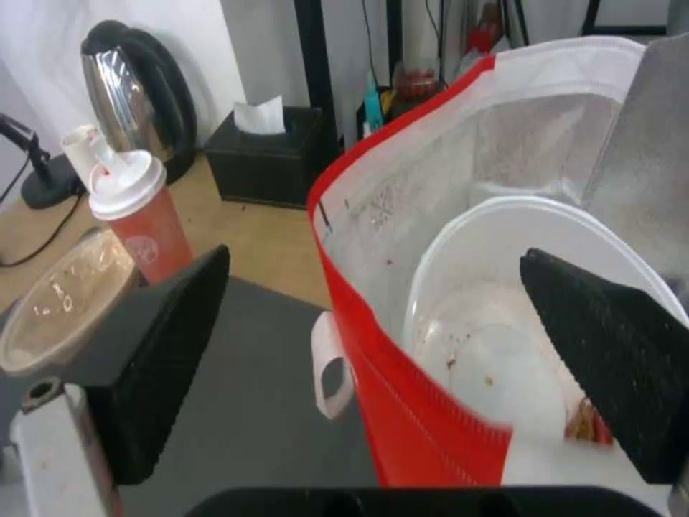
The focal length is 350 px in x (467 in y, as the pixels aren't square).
Prompt: Quick one: depth of the spot at pixel (142, 49)? Tell me briefly.
Response: 64.5 cm, roughly.

Prompt: Depth check: which is nearer the camera, the spot at pixel (280, 149) or the spot at pixel (352, 72)? Answer in a sentence.
Response: The spot at pixel (280, 149) is nearer.

Prompt: Say whether the spot at pixel (58, 310) sits closer to the lens than the spot at pixel (217, 222) does.
Response: yes

Prompt: Determine whether the spot at pixel (209, 31) is located at a distance greater than 50 cm from the camera.
Response: yes

Prompt: How far would I have to move to get from the spot at pixel (280, 149) to the spot at pixel (352, 72) in a straight line? Tell me briefly.
Response: Estimated: 49.9 cm.

Prompt: From this vantage point, how far off is the spot at pixel (56, 245)? Tell me briefly.
Response: Depth: 69.2 cm.

